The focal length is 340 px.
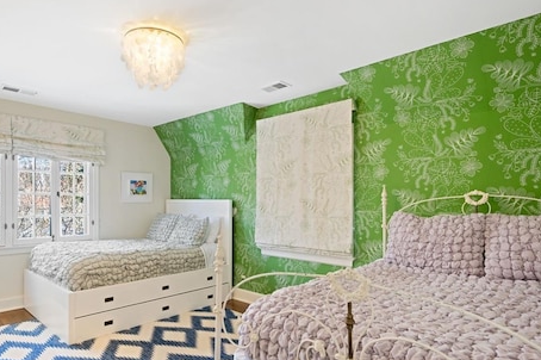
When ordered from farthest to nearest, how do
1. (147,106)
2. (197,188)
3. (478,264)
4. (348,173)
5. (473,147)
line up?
1. (197,188)
2. (147,106)
3. (348,173)
4. (473,147)
5. (478,264)

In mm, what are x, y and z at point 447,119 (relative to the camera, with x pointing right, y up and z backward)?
(1279, 429, -2627)

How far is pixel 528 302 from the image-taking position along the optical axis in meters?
1.58

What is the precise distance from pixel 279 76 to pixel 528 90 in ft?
5.65

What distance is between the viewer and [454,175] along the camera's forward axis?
8.47 feet

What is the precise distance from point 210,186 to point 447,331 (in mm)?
3491

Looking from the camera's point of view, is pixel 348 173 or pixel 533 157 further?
pixel 348 173

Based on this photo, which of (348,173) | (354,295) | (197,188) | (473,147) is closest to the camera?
(354,295)

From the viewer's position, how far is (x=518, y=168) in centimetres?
235

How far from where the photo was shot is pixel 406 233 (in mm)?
2397

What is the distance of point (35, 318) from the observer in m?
3.02

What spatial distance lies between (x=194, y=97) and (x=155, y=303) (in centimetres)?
209

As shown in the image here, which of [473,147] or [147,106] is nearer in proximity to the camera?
[473,147]

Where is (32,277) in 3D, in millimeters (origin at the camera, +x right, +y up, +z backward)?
(-2415, -984, -3132)

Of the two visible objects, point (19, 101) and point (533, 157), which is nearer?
point (533, 157)

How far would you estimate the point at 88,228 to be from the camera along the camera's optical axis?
13.1 feet

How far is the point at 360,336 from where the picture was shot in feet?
3.80

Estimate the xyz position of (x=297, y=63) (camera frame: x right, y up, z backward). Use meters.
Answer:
(0.19, 0.90, -2.74)

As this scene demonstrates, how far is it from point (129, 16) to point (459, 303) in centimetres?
228

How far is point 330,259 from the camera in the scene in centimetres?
319

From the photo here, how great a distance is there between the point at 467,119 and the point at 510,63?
0.40 metres

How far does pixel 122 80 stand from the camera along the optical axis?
9.65ft

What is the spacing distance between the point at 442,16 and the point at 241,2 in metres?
1.18
